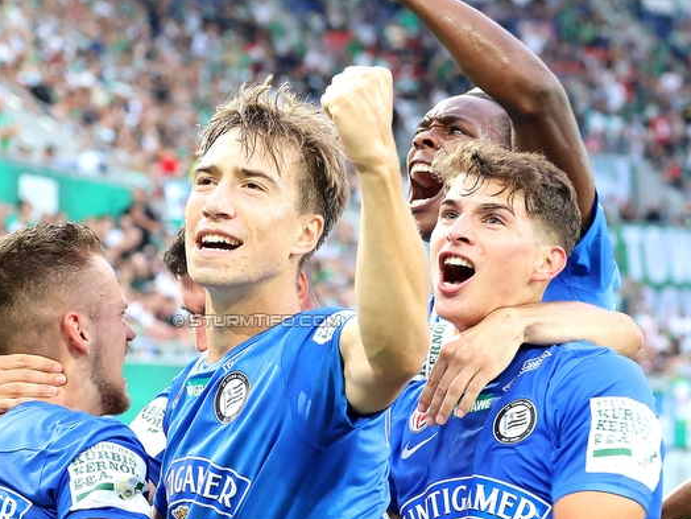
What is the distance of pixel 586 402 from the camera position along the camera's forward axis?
10.6 feet

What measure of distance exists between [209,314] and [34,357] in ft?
1.42

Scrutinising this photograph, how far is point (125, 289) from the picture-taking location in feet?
53.2

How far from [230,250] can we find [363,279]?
0.53m

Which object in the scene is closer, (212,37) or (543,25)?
(212,37)

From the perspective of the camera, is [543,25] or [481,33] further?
[543,25]

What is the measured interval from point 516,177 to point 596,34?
3397cm

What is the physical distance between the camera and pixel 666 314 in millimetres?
30920

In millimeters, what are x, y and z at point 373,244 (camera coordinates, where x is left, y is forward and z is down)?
(-52, 2443, -27)

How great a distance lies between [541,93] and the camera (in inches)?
145

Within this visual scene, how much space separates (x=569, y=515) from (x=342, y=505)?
598 mm

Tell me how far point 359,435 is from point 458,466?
0.61 metres

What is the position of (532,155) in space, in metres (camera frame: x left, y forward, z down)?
(-0.50, 3.57, -0.28)

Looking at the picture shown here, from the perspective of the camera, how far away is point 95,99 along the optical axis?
74.6 feet

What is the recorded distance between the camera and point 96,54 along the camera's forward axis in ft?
81.8

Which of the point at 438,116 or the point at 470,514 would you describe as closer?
the point at 470,514

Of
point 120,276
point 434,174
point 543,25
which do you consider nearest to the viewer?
point 434,174

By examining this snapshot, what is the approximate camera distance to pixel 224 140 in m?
3.01

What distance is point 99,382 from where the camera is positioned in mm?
3157

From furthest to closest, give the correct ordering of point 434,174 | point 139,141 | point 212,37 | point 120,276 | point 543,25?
point 543,25 → point 212,37 → point 139,141 → point 120,276 → point 434,174

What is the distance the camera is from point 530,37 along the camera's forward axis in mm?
34777

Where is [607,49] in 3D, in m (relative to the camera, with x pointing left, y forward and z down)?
(-7.09, 36.18, -5.68)

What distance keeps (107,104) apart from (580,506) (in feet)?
67.9
